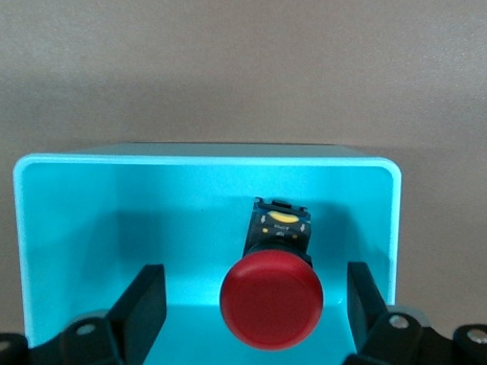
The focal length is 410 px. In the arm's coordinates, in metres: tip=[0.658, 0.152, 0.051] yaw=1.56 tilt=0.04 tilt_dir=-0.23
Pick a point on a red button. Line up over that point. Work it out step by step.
Red button: at (270, 299)
Going straight down, the gripper lands at: (256, 280)
Offset right in the image ≈ 0.006 m
Offset up in the image ≈ 0.004 m
Image right, in the arm's axes = (cos(yaw), sin(yaw)) = (cos(1.56), sin(1.56)) = (0.011, 1.000)
Image up, in the arm's axes = (-sin(yaw), cos(yaw)) = (-1.000, 0.011)
Move = offset right × image right + offset up × image up = 0.006 × (0.011, 1.000) + 0.004 × (-1.000, 0.011) = (-0.004, 0.006) m
Target = tip + move = (0.658, 0.152) + (-0.004, 0.006) = (0.654, 0.158) m
Distance to move = √((-0.004)² + 0.006²) = 0.007 m
Lined up before moving (within 0.02 m)? 0.007 < 0.02, so yes
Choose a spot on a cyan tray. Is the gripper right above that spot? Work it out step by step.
Cyan tray: at (206, 174)
Going straight down, the gripper lands at: (256, 280)
Offset right in the image ≈ -0.030 m
Offset up in the image ≈ 0.031 m
Image right, in the arm's axes = (cos(yaw), sin(yaw)) = (cos(1.56), sin(1.56)) = (0.011, 1.000)
Image up, in the arm's axes = (-sin(yaw), cos(yaw)) = (-1.000, 0.011)
Move = offset right × image right + offset up × image up = -0.030 × (0.011, 1.000) + 0.031 × (-1.000, 0.011) = (-0.031, -0.030) m
Target = tip + move = (0.658, 0.152) + (-0.031, -0.030) = (0.627, 0.122) m
Distance to move = √((-0.031)² + (-0.030)²) = 0.043 m
Lined up (within 0.02 m)? 0.043 ≥ 0.02, so no
